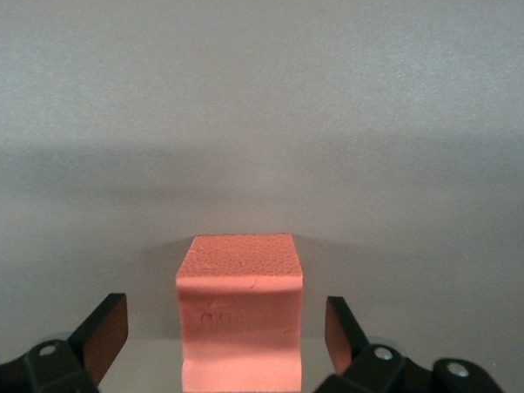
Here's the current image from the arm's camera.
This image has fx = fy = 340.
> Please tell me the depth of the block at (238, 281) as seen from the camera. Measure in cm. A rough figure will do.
About 15 cm
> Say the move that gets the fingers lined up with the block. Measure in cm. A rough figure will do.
Right by 1 cm, up by 2 cm
